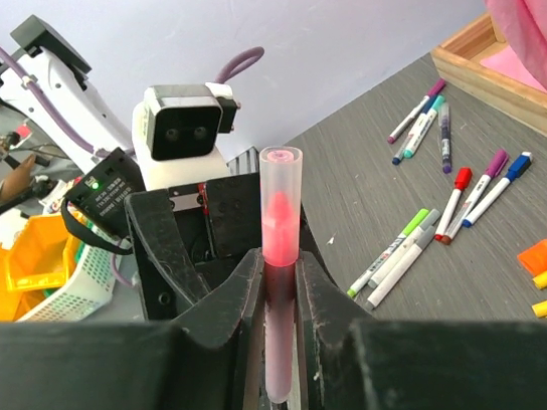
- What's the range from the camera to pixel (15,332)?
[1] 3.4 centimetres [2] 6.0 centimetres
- 1
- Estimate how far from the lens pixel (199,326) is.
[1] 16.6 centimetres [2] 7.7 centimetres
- 2
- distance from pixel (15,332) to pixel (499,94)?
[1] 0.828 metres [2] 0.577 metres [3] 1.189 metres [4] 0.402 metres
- 2
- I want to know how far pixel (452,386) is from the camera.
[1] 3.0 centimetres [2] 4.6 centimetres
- 1
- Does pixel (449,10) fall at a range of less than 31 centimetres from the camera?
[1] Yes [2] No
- 2
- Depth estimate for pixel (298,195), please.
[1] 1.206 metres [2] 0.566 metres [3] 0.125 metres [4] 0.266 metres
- 3
